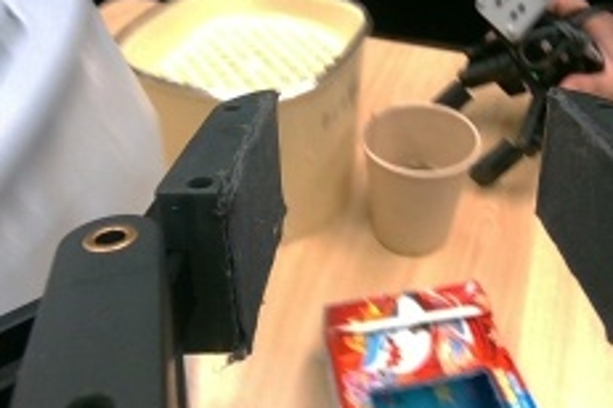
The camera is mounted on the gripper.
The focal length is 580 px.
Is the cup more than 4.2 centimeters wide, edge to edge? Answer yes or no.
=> yes
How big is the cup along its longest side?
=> It's 9.8 centimeters long.
